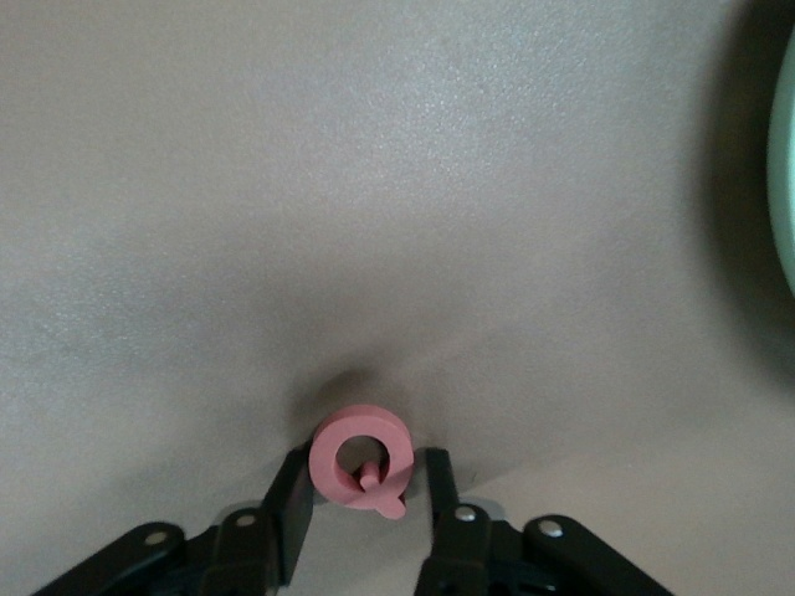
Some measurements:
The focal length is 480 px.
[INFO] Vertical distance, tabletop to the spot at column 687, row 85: 0 mm
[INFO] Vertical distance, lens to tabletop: 144 mm
